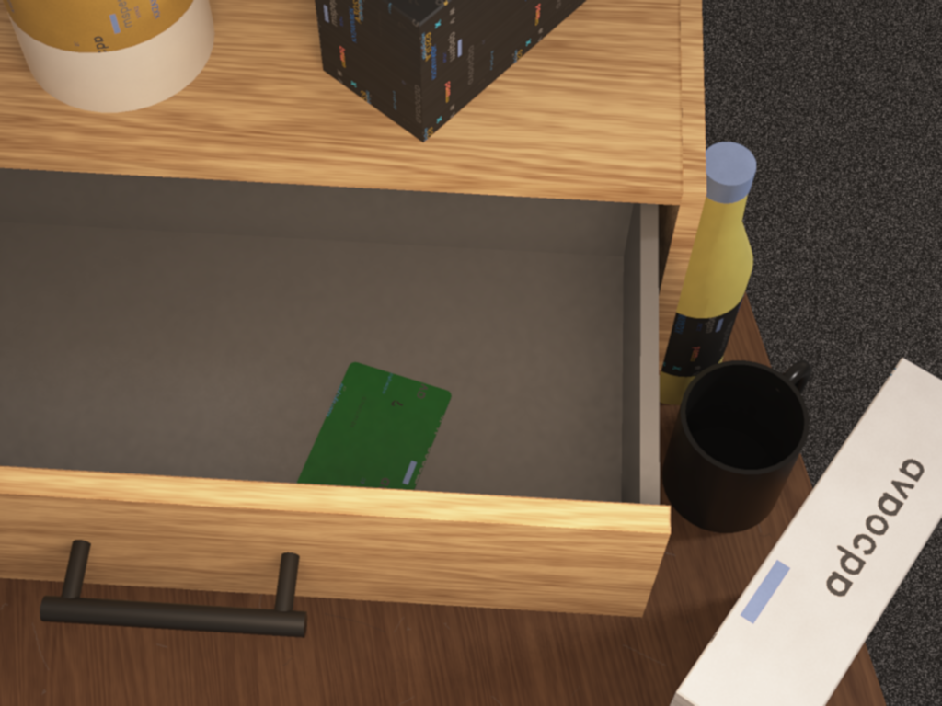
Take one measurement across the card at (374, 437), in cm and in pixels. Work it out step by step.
Actual span ≈ 5.3 cm
Edge pixels: (326, 418), (426, 458)
Span in pixels = √((426 - 326)² + (458 - 418)²) = 108 px
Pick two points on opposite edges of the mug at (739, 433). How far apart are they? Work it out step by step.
Actual span ≈ 11.5 cm
Edge pixels: (711, 530), (760, 364)
Span in pixels = √((760 - 711)² + (530 - 364)²) = 173 px
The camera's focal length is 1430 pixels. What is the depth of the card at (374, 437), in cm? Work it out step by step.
Distance from the camera = focal length × actual span / span in pixels = 1430 × 5.3 / 108 = 70.2 cm
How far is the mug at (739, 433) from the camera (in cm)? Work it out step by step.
Distance from the camera = focal length × actual span / span in pixels = 1430 × 11.5 / 173 = 95.1 cm
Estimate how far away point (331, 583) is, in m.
0.638
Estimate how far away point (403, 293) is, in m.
0.735
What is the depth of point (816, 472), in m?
1.681
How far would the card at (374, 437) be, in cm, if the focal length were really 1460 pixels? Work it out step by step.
Distance from the camera = focal length × actual span / span in pixels = 1460 × 5.3 / 108 = 71.6 cm
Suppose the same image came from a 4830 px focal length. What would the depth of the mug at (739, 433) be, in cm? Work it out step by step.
Distance from the camera = focal length × actual span / span in pixels = 4830 × 11.5 / 173 = 321.1 cm
